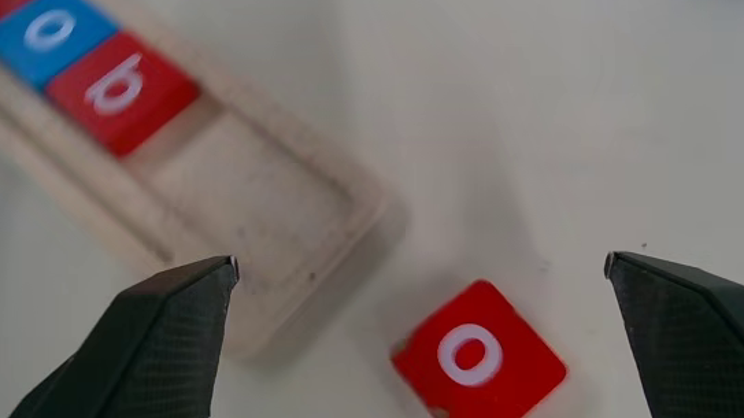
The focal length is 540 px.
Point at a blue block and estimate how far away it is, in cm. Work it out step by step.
Location: (56, 29)
Edge pixels: (7, 64), (88, 3)
Size in pixels = sqrt((88 - 7)^2 + (64 - 3)^2) = 101 px
Real size ≈ 3.2 cm
Distance from the camera = focal length * real size / size in pixels = 540 * 3.2 / 101 = 17.1 cm
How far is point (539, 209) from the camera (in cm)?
15.8
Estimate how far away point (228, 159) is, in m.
0.164
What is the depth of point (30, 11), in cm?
17.6
